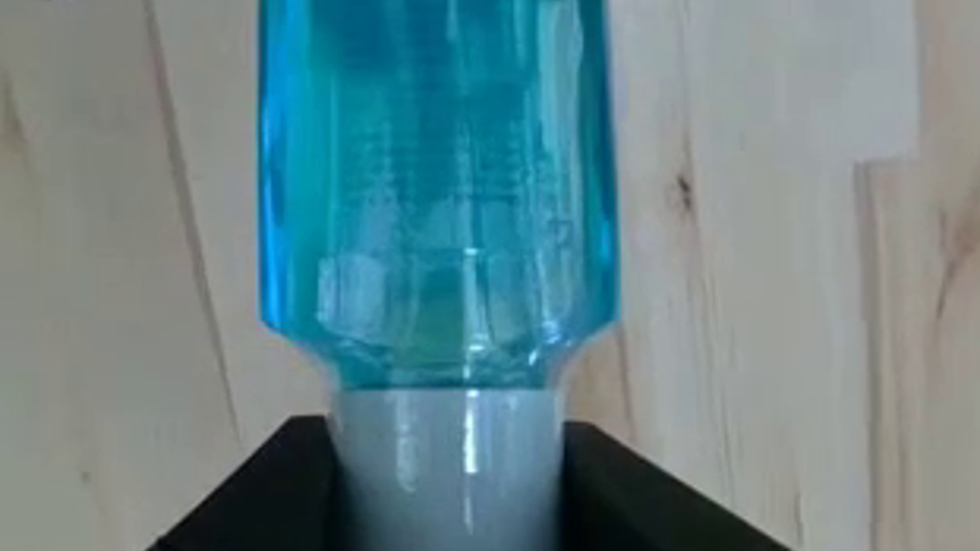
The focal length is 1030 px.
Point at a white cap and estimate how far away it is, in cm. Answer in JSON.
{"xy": [445, 536], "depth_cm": 8.9}
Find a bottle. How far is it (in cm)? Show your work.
Position in the image: (439, 152)
Edge pixels: (263, 163), (612, 163)
Size in the image = 612 − 263 = 349 px
True size ≈ 3.4 cm
Distance = focal length × true size ÷ size in the image = 1030 × 3.4 ÷ 349 = 10.0 cm
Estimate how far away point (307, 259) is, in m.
0.095
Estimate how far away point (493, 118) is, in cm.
9.4
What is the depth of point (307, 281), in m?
0.095
